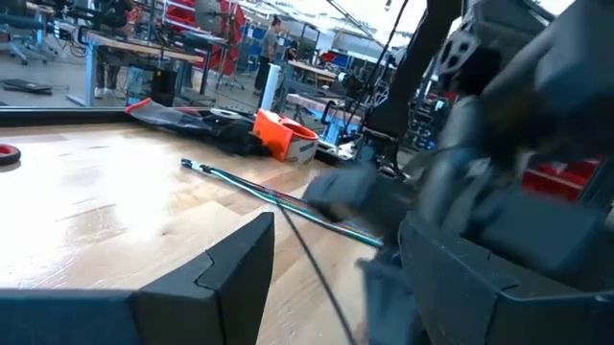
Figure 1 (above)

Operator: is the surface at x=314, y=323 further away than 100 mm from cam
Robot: yes
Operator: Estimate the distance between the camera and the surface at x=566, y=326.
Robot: 46 mm
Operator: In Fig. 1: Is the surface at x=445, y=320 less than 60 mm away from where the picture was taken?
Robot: no
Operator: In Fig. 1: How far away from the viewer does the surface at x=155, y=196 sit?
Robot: 351 mm
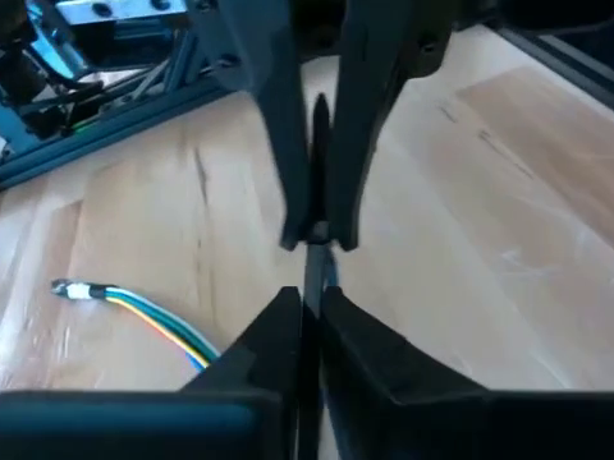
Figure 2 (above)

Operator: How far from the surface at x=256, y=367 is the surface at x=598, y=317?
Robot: 154 mm
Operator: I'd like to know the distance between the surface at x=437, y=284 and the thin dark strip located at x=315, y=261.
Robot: 108 mm
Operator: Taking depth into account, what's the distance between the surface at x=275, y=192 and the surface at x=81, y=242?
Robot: 143 mm
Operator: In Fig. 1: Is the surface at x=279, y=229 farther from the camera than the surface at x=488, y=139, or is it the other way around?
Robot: the surface at x=279, y=229
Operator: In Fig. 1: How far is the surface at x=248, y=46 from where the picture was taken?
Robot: 4475 mm
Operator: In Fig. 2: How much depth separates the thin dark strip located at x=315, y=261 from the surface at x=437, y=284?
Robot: 91 mm
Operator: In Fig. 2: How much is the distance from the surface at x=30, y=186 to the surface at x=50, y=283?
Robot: 138 mm
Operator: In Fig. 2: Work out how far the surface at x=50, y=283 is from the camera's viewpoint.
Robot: 255 mm
